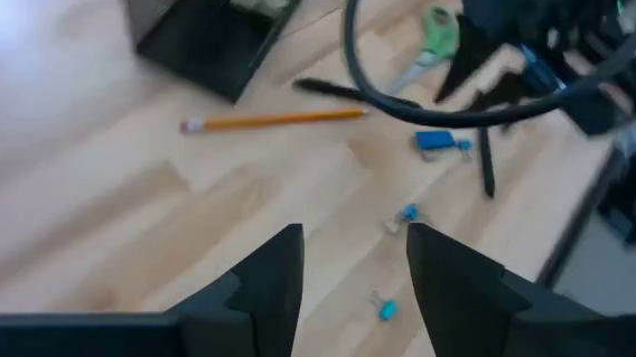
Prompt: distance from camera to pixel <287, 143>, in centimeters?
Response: 34.5 cm

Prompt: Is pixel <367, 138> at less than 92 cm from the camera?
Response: yes

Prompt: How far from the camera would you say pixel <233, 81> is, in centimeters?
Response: 35.1 cm

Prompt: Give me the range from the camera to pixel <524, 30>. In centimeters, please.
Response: 21.3 cm

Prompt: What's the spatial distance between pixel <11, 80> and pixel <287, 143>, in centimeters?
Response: 23.1 cm

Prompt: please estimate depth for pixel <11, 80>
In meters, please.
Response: 0.296 m

